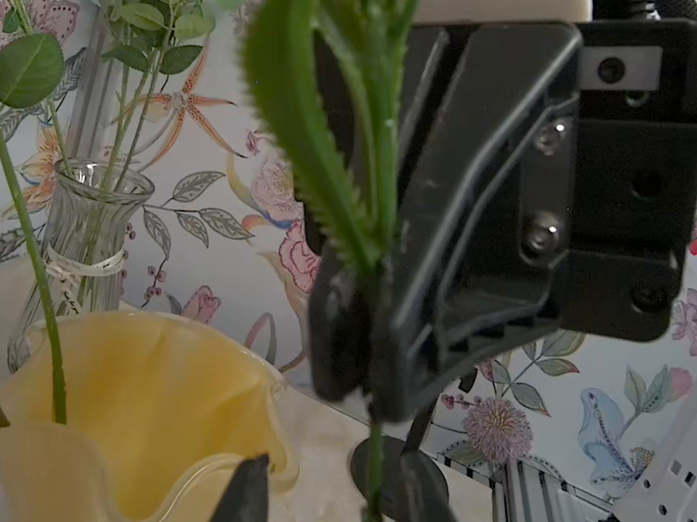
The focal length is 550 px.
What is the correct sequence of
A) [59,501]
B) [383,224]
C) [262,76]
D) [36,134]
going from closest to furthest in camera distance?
[262,76] < [383,224] < [59,501] < [36,134]

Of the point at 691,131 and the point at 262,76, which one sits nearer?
the point at 262,76

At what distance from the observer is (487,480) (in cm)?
76.3

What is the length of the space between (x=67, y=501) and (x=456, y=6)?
0.22m

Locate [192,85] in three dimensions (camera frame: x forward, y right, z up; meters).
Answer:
(0.789, -0.232, 0.246)

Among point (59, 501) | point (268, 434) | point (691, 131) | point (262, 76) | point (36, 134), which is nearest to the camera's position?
point (262, 76)

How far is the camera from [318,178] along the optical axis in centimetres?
6.2

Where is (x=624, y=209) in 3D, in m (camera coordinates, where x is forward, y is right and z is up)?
(0.130, 0.064, 0.012)

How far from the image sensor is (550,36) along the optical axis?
0.357 ft

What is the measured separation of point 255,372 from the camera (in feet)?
1.07

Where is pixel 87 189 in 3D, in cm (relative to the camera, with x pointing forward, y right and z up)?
(51.5, -24.8, 6.6)

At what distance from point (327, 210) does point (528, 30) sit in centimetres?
7.3

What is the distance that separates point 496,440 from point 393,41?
0.82 m

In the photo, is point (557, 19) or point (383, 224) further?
point (557, 19)

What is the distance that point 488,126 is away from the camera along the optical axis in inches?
3.63

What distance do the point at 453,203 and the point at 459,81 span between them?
31mm

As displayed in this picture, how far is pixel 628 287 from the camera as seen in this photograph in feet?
0.43

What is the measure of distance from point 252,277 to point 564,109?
0.75 m

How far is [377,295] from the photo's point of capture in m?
0.07

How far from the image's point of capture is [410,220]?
0.259 ft

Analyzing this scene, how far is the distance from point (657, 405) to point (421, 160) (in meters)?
0.79

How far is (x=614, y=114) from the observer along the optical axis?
127mm
